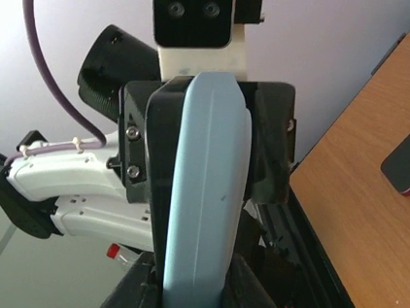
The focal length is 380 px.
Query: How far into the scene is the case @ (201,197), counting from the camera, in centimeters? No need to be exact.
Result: 7 cm
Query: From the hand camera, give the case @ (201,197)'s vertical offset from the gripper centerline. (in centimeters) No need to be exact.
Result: up: 3 cm
